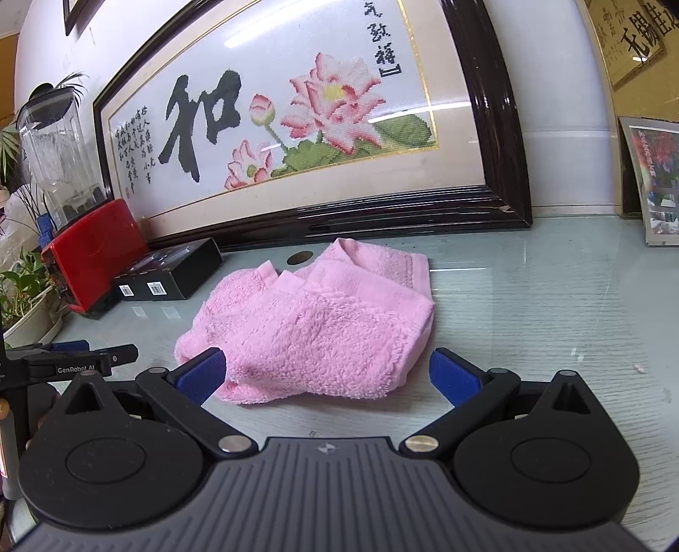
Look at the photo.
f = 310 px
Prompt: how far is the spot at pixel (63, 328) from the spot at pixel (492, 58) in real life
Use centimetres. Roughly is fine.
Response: 84 centimetres

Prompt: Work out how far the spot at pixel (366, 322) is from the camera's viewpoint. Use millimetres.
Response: 151 millimetres

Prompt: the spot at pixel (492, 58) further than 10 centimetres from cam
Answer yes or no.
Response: Yes

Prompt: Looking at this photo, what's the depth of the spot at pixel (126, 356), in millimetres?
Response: 251 millimetres

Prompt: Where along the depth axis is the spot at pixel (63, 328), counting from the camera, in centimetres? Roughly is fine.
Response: 49 centimetres

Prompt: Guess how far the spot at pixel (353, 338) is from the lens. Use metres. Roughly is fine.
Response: 0.15 metres

